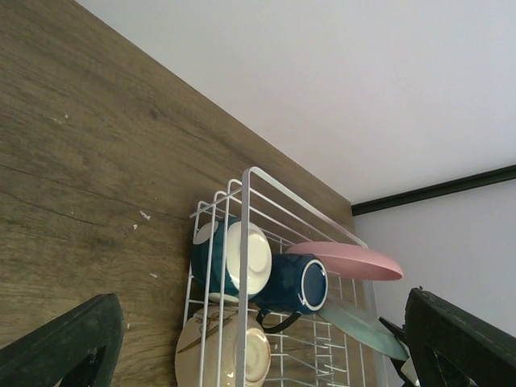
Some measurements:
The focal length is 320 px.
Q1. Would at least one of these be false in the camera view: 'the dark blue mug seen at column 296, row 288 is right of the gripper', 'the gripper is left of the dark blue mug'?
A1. No.

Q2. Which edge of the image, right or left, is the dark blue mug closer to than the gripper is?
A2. Right.

